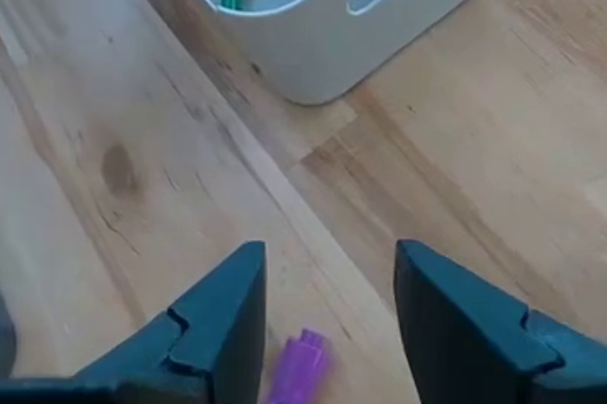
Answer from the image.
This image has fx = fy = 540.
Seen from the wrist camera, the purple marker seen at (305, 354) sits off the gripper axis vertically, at 8.4 cm down.
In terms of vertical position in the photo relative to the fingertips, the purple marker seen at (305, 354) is further down.
